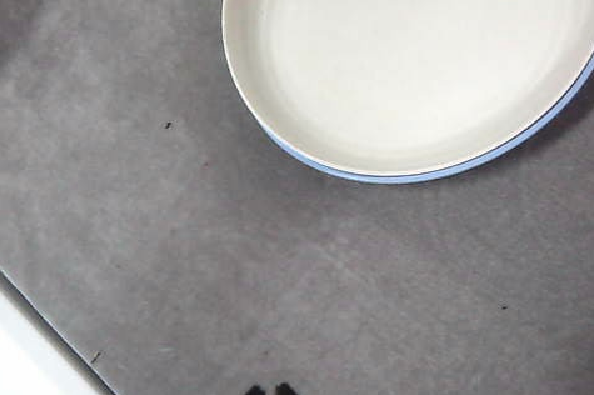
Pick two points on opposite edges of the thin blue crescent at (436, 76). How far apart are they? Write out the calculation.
Physical size ≈ 18.5 cm
Opposite edges: (231, 76), (589, 76)
Size in pixels = 589 − 231 = 358 px
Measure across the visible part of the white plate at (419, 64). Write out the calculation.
Physical size ≈ 18.5 cm
Opposite edges: (231, 76), (589, 76)
Size in pixels = 589 − 231 = 358 px
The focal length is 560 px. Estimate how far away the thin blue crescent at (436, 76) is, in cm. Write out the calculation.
Distance = focal length × physical size ÷ size in pixels = 560 × 18.5 ÷ 358 = 28.9 cm
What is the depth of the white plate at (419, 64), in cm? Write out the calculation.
Distance = focal length × physical size ÷ size in pixels = 560 × 18.5 ÷ 358 = 28.9 cm
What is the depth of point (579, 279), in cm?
26.8
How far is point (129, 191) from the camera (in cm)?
37.4
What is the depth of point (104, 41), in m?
0.408
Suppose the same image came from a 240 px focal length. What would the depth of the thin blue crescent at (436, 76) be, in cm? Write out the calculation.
Distance = focal length × physical size ÷ size in pixels = 240 × 18.5 ÷ 358 = 12.4 cm
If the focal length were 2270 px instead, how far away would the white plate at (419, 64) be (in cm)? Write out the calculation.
Distance = focal length × physical size ÷ size in pixels = 2270 × 18.5 ÷ 358 = 117.3 cm
